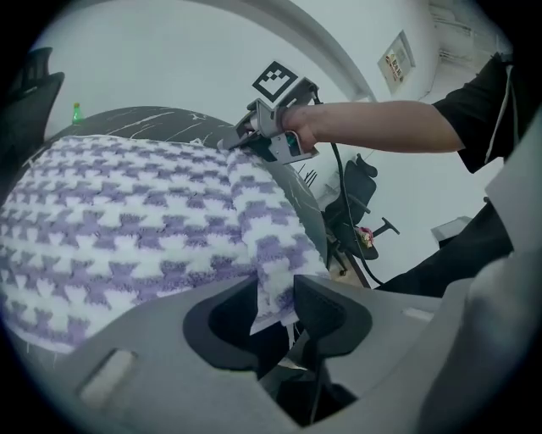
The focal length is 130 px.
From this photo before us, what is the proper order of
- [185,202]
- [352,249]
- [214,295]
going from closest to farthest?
[214,295]
[185,202]
[352,249]

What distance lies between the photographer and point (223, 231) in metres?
0.154

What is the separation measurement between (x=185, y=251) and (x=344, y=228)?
1191 mm

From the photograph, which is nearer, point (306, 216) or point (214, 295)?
point (214, 295)

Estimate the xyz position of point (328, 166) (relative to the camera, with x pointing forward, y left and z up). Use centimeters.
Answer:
(130.8, -61.0, 52.3)

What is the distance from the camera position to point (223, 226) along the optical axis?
0.520 ft

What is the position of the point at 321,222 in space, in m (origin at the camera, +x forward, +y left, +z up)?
(0.342, -0.134, -0.024)

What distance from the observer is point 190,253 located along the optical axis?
0.387 feet

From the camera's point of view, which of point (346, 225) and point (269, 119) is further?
point (346, 225)

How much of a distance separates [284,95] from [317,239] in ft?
0.903

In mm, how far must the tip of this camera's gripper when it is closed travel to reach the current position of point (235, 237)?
76

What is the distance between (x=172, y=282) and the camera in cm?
9.1

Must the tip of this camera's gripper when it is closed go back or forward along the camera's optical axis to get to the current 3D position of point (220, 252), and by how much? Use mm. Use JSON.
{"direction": "forward", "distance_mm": 26}

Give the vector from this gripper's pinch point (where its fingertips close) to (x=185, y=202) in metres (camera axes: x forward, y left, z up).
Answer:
(0.042, 0.124, 0.069)

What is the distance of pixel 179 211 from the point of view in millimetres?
139

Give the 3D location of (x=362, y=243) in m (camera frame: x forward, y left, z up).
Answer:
(1.043, -0.843, -0.282)

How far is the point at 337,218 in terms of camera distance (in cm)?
109.1

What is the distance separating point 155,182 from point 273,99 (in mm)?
204

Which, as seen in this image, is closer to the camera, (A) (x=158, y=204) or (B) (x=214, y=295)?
(B) (x=214, y=295)

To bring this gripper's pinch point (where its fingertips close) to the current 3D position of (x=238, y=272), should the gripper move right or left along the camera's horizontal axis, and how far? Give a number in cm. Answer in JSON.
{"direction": "left", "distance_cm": 4.6}

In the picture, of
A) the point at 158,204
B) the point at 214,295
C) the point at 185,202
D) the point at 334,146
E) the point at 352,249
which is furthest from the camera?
the point at 352,249

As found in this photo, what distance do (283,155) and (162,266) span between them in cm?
22.0

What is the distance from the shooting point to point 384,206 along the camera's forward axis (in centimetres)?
124.2

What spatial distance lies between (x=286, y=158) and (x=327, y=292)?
7.63 inches

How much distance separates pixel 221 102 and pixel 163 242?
91.6 cm

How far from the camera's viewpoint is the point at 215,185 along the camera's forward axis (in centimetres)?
19.9

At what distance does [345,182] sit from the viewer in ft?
4.027
